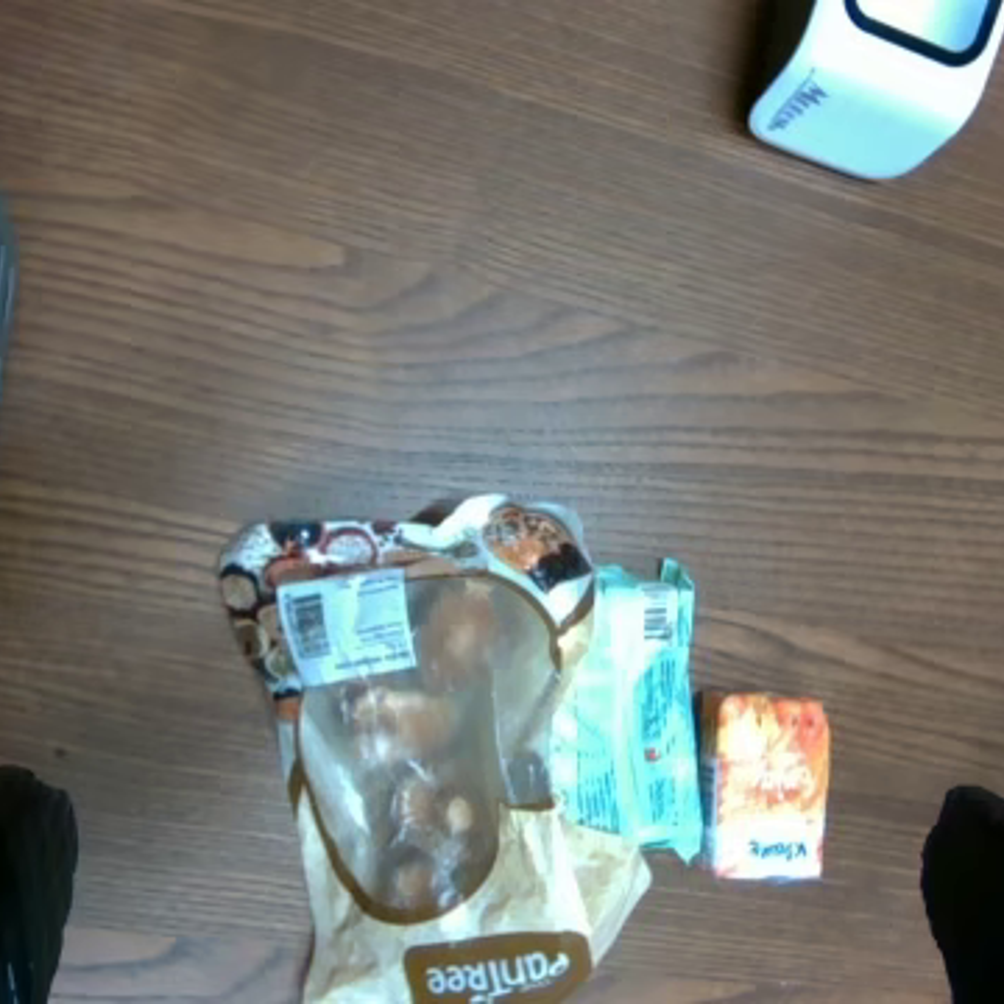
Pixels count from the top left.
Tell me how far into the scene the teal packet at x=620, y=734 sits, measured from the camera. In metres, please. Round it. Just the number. 0.37
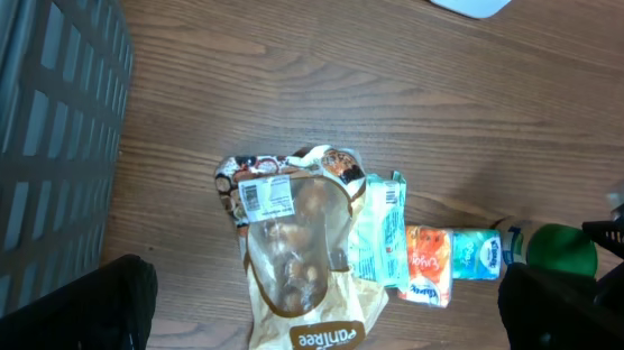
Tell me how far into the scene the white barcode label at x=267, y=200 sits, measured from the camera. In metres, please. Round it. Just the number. 0.34
